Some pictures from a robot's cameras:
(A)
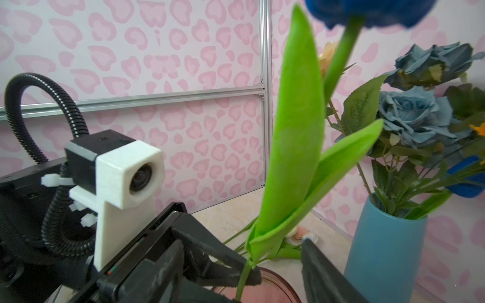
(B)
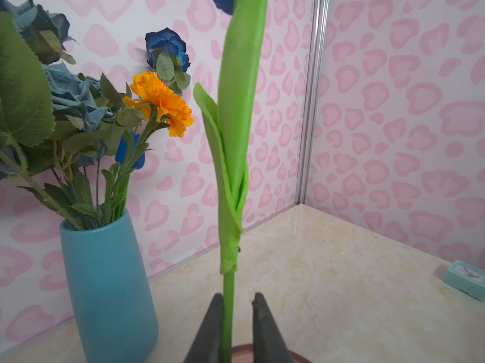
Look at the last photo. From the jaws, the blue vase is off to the left as seen in the photo.
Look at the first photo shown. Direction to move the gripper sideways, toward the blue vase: right.
